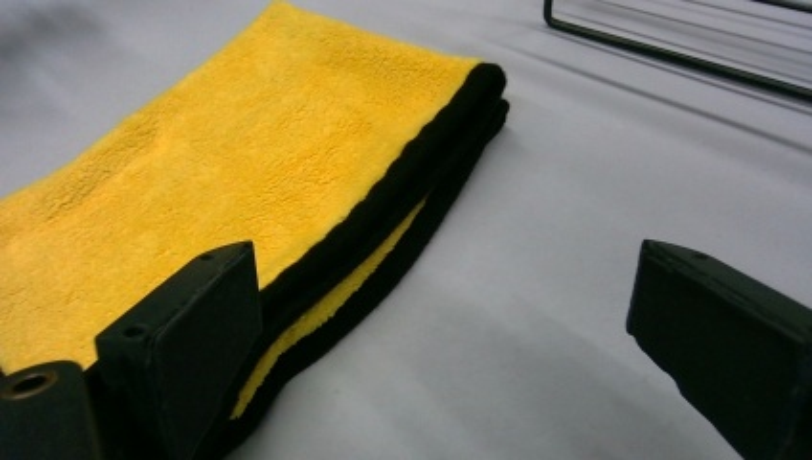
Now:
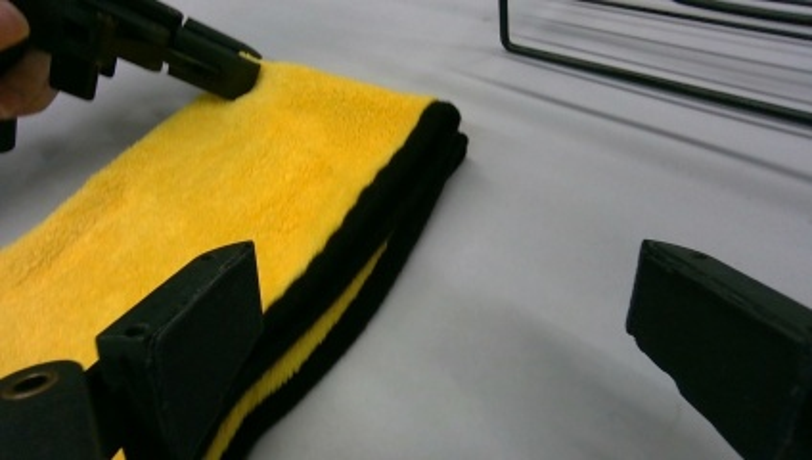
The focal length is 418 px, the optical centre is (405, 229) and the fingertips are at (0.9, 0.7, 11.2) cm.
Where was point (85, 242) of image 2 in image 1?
[117, 182]
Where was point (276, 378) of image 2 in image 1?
[315, 318]
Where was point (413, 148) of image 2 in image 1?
[458, 107]
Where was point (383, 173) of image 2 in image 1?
[428, 129]
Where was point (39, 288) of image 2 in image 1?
[70, 223]
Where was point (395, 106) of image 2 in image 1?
[439, 67]
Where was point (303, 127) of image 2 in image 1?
[342, 84]
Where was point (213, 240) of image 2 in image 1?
[249, 188]
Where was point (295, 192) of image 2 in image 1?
[334, 145]
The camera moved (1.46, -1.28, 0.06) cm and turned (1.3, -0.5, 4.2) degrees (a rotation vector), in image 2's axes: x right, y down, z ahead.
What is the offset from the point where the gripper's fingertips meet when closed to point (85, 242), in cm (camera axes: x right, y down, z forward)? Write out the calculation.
Same point in image 1: (117, 182)
Lens distortion: small
Corrected for the turn = (117, 182) rotated by (-1.3, 0.5, -4.2) degrees = (121, 213)
Shift in x = 121 − 85 = 36 px
Pixels from centre = 121 − 405 = -284 px
Depth = (focal length × move right − pixels from centre × move ahead) ÷ shift = (418 × 1.46 − (-284) × 0.06) ÷ 36 = (610.28 − (-17.04)) ÷ 36 = 627.32 ÷ 36 = 17.4 cm
Right of the camera ≈ -13.5 cm
Down from the camera ≈ 0.5 cm
From the fingertips = (right, down, depth) − fingertips = (-13.5, 0.5, 17.4) − (0.9, 0.7, 11.2) = (-14.4, -0.2, 6.2) cm
Would the fingertips close on that exact spot? no
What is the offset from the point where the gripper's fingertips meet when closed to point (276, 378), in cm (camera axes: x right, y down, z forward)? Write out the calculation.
Same point in image 1: (315, 318)
Lens distortion: small
Corrected for the turn = (315, 318) rotated by (-1.3, 0.5, -4.2) degrees = (325, 334)
Shift in x = 325 − 276 = 49 px
Pixels from centre = 325 − 405 = -80 px
Depth = (focal length × move right − pixels from centre × move ahead) ÷ shift = (418 × 1.46 − (-80) × 0.06) ÷ 49 = (610.28 − (-4.8)) ÷ 49 = 615.08 ÷ 49 = 12.6 cm
Right of the camera = (x − centre x) × depth ÷ focal length = (276 − 405) × 12.6 ÷ 418 = -3.9 cm
Down from the camera = (y − centre y) × depth ÷ focal length = (378 − 229) × 12.6 ÷ 418 = 4.5 cm
From the fingertips = (right, down, depth) − fingertips = (-3.9, 4.5, 12.6) − (0.9, 0.7, 11.2) = (-4.8, 3.8, 1.4) cm
Would the fingertips close on that exact spot? no
